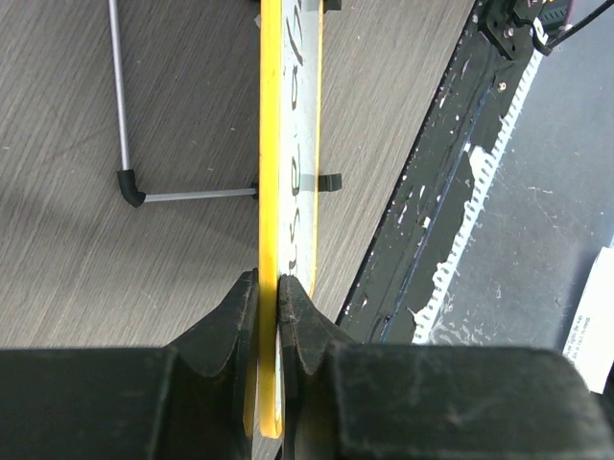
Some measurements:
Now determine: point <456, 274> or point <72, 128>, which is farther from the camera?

point <456, 274>

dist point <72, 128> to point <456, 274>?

408 mm

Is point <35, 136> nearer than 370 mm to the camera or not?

yes

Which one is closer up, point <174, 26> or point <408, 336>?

point <174, 26>

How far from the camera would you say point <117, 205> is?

268 mm

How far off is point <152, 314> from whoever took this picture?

291 mm

